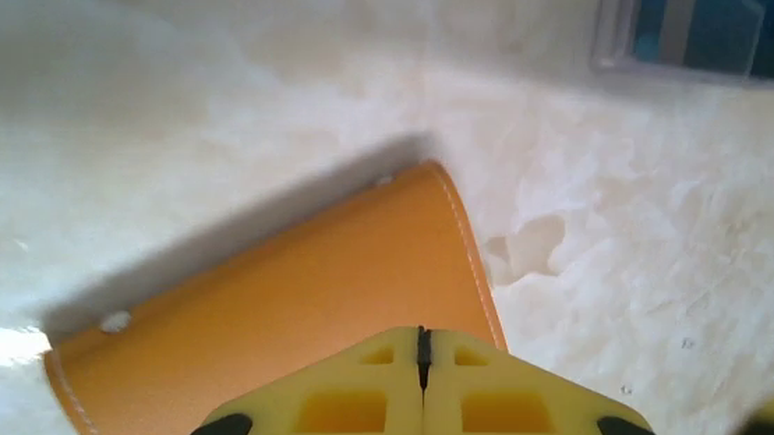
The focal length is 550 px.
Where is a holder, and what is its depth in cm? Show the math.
Position in the image: (290, 293)
Edge pixels: (64, 409), (477, 250)
Size in the image = √((477 − 64)² + (409 − 250)²) = 443 px
Real size ≈ 10.7 cm
Depth = focal length × real size / size in the image = 550 × 10.7 / 443 = 13.3 cm
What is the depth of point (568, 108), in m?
0.195
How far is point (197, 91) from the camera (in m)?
0.125
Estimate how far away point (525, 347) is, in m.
0.221
